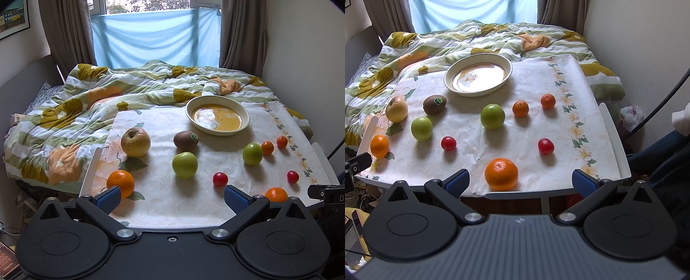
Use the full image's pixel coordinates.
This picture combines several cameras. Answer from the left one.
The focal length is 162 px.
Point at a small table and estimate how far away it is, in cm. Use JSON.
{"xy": [163, 202], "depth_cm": 30.8}
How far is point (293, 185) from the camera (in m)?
0.309
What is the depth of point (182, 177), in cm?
33.0
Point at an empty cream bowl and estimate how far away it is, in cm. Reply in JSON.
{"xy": [217, 118], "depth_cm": 48.0}
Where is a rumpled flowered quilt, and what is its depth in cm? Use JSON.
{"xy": [97, 99], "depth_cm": 90.9}
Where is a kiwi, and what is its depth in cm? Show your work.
Pixel: (185, 141)
Endpoints: (174, 142), (198, 140)
Apparent size = √((198 - 174)² + (142 - 140)²) = 24 px
Physical size ≈ 6.0 cm
Depth = focal length × physical size / apparent size = 162 × 6.0 / 24 = 40.5 cm
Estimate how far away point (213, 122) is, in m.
0.465
